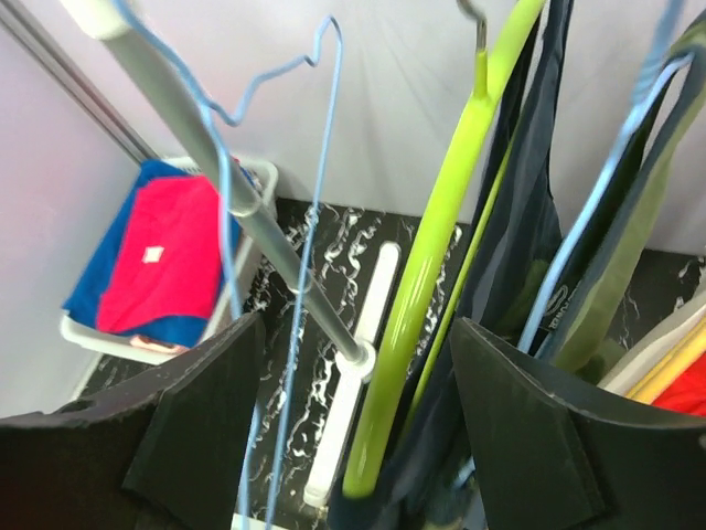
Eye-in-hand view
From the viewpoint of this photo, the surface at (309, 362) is 25 inches away.
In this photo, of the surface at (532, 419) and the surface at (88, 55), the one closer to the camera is the surface at (532, 419).
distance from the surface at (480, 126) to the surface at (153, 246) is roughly 25 inches
